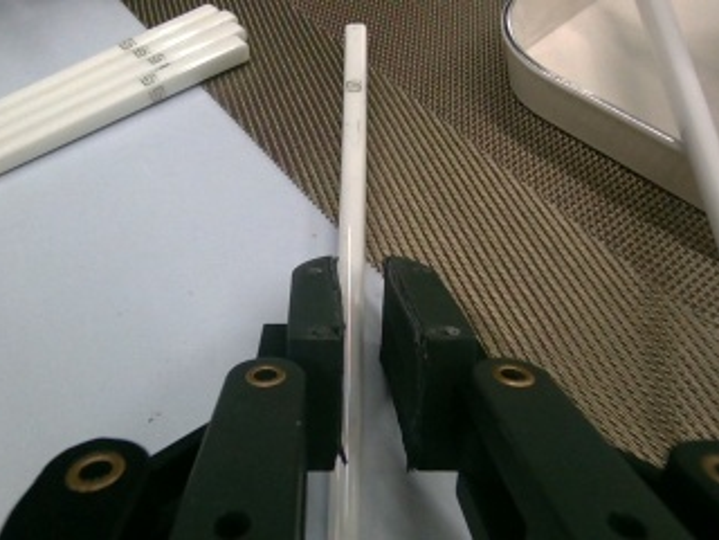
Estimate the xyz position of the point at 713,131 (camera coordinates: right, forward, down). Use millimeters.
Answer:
(70, 102, -27)

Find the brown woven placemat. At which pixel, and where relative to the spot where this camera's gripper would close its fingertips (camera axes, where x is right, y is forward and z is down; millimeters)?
(544,257), offset (46, 13, -10)

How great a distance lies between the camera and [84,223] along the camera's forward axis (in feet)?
0.416

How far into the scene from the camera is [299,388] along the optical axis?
0.212ft

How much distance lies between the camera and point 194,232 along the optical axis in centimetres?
12.7

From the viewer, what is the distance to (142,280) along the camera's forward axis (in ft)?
0.389

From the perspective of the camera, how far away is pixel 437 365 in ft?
0.237

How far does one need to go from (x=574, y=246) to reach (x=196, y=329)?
3.77 inches

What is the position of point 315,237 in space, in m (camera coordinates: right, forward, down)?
(-0.012, 0.127, -0.008)

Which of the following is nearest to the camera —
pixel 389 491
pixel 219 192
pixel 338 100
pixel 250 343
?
pixel 389 491

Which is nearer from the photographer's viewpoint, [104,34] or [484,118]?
[484,118]

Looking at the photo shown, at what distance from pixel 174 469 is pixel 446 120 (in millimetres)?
125

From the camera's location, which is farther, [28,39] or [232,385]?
[28,39]

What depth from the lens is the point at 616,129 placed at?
0.427 ft

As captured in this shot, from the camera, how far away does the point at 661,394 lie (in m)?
0.109

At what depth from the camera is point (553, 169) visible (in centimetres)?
14.1

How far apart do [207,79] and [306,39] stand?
39 millimetres

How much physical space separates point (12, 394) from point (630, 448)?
0.132 meters

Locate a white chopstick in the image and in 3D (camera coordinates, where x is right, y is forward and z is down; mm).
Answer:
(356, 147), at (-1, 137, -34)
